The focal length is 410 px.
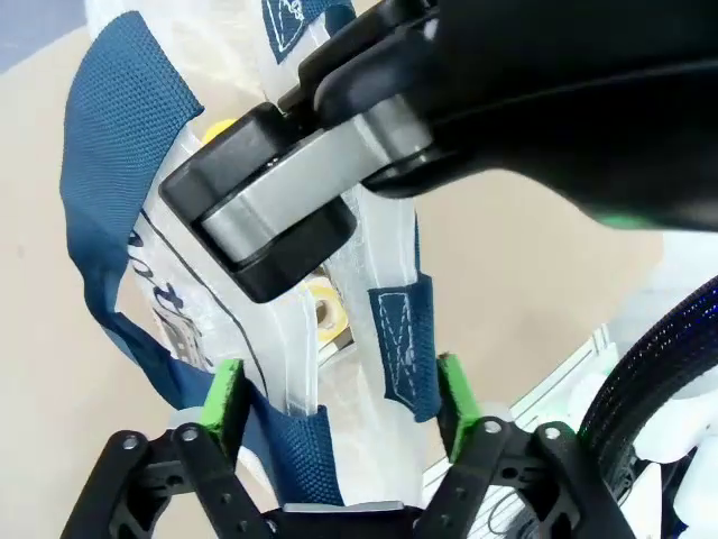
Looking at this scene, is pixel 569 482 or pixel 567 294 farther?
pixel 567 294

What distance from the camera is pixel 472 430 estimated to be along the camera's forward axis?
100 millimetres

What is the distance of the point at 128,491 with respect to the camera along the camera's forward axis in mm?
75

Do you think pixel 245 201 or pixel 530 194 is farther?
pixel 530 194

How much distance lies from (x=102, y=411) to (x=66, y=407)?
4.0cm

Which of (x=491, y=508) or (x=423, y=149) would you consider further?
(x=491, y=508)

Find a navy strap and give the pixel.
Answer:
(398, 349)

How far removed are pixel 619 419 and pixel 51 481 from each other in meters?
0.479

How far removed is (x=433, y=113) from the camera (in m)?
0.050

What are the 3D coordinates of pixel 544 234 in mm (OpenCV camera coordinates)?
(233, -51, 469)

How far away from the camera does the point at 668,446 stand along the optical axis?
0.466m

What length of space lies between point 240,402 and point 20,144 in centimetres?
37.7

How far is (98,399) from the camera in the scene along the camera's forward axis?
320mm

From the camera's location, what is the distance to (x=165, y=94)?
78mm

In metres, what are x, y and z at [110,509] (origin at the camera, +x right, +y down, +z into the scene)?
(-0.055, 0.051, 0.067)

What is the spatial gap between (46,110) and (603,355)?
958 mm

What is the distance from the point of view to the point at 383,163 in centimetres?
5.7

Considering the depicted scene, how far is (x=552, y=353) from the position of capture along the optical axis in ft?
1.579
